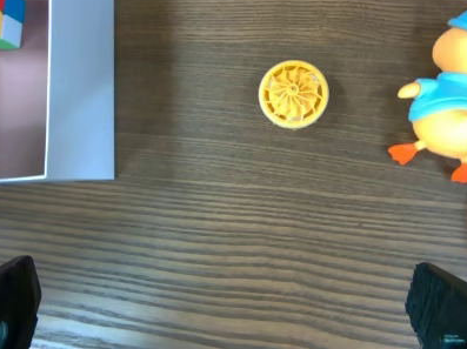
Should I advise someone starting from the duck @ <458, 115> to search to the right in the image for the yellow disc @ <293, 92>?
no
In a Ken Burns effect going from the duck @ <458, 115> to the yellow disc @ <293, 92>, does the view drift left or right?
left
